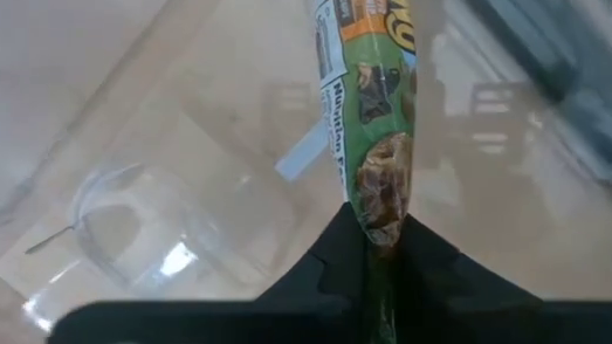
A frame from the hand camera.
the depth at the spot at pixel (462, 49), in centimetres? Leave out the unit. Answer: 14.6
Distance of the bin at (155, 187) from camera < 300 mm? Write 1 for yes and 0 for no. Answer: 1
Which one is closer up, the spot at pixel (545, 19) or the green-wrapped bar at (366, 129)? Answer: green-wrapped bar at (366, 129)
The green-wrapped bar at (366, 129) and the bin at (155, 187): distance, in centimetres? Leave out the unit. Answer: 12.0
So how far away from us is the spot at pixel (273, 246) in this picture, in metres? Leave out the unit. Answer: 0.174
